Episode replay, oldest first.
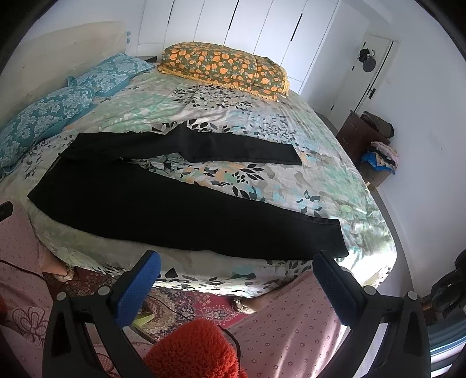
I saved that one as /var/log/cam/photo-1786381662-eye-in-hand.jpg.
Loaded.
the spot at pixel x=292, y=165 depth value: 658 mm
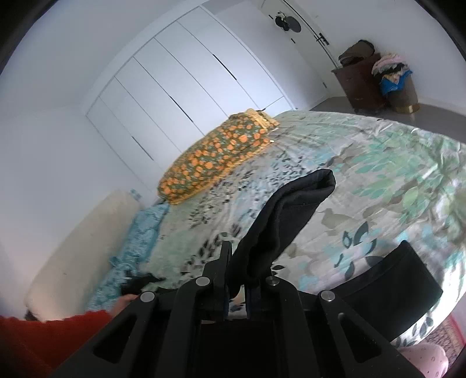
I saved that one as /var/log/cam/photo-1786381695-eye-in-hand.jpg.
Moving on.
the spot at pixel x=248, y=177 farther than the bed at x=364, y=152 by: 480 mm
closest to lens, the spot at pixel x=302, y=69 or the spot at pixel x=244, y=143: the spot at pixel x=244, y=143
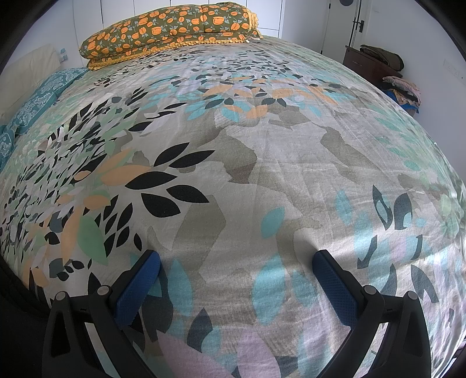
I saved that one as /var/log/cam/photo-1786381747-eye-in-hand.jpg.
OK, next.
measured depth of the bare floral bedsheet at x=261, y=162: 152 mm
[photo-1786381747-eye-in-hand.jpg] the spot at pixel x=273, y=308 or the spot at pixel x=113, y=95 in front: the spot at pixel x=273, y=308
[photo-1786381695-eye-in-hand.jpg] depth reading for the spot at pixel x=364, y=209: 328 mm
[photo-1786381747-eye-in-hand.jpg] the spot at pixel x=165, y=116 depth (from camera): 203 mm
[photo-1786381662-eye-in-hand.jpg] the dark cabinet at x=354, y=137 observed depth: 1662 mm
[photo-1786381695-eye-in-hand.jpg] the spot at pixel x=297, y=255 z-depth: 382 mm
